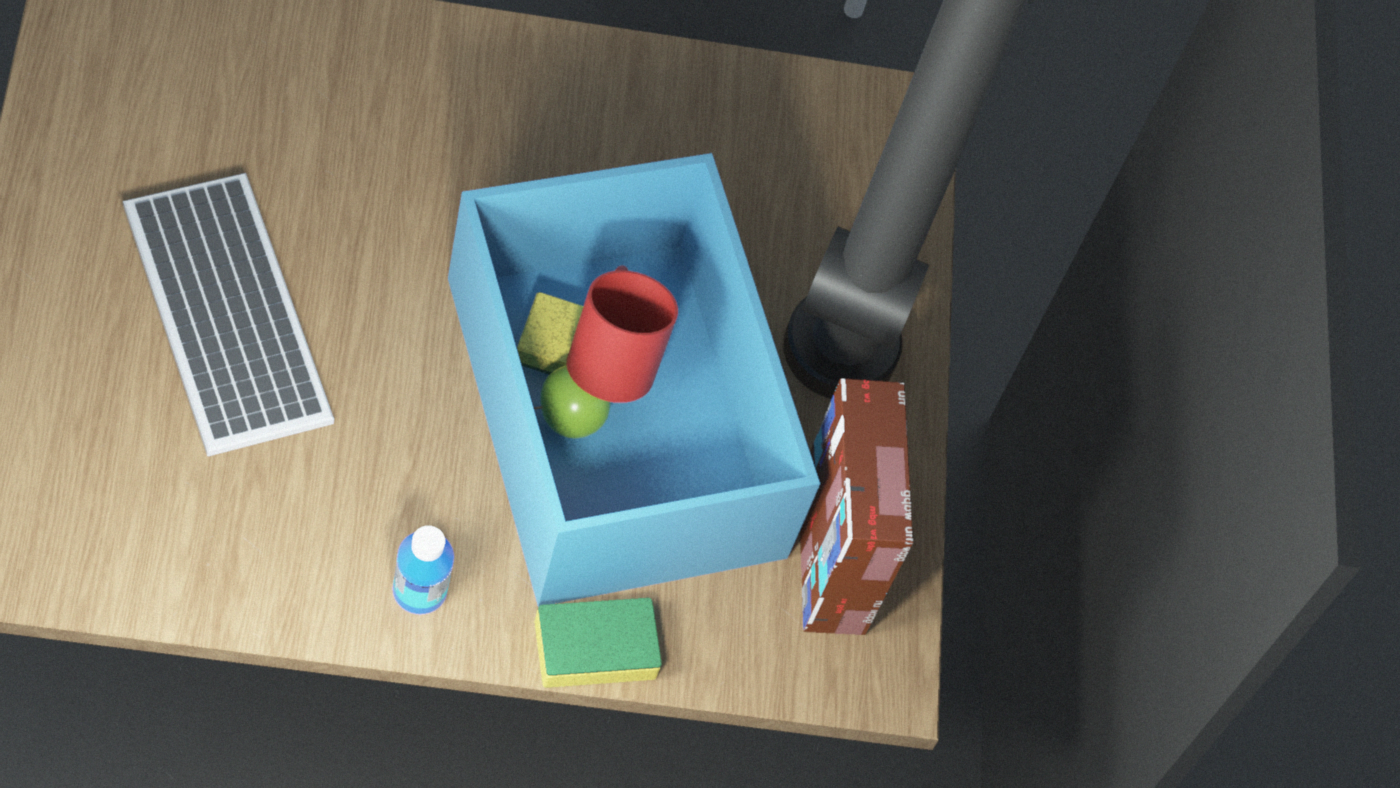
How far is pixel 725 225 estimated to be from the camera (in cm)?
292.1

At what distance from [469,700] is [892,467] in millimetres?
1052

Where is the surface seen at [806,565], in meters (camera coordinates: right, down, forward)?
(0.106, 0.171, 2.915)

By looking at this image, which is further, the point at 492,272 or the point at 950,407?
the point at 950,407

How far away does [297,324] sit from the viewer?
296.7cm

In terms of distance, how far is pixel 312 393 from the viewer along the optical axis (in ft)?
9.612

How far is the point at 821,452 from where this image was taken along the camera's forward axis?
287.3cm

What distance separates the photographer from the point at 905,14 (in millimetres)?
4265

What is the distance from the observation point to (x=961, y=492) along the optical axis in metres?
3.903

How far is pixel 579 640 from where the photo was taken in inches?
111.35

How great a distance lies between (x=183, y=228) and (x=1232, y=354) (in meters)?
1.066

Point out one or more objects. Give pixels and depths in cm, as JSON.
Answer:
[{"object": "keyboard", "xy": [227, 314], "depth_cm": 296.0}, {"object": "bottle", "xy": [423, 571], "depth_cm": 278.0}]

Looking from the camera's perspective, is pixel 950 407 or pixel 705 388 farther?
pixel 950 407

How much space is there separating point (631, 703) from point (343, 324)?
0.497m

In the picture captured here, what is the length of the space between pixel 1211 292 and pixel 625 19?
4.716ft

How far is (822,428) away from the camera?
2.876m

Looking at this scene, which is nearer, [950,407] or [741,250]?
[741,250]

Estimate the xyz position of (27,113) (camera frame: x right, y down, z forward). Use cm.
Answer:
(-70.1, -29.3, 305.1)
